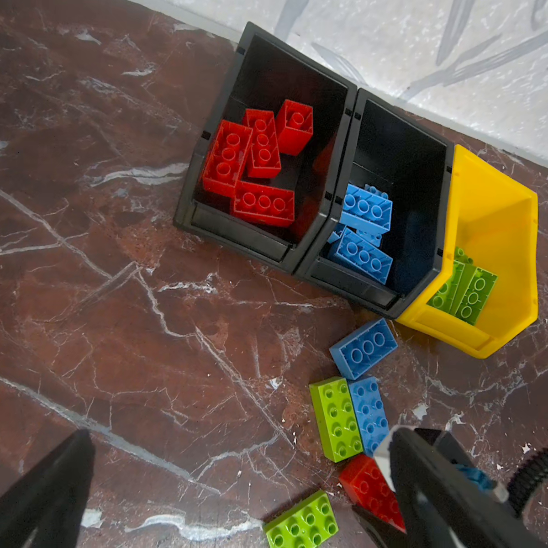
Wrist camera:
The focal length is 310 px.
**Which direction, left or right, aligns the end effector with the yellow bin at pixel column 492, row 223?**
right

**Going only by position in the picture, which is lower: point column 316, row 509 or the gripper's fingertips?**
point column 316, row 509

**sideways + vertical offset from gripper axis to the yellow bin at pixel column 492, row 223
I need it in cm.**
30.8 centimeters right / 3.2 centimeters down

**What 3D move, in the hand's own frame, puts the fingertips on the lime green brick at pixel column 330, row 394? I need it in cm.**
8.4 centimeters right / 13.9 centimeters down / 14.8 centimeters forward

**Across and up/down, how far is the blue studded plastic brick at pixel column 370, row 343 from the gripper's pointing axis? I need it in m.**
0.131 meters right / 0.114 meters down

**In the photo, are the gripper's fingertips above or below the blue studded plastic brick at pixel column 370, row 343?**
below

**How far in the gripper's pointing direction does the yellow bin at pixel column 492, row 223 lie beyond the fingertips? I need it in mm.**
300 millimeters

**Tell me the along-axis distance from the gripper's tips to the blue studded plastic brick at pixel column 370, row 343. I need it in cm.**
18.6 centimeters

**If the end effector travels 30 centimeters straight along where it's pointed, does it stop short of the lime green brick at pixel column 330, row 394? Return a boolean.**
false

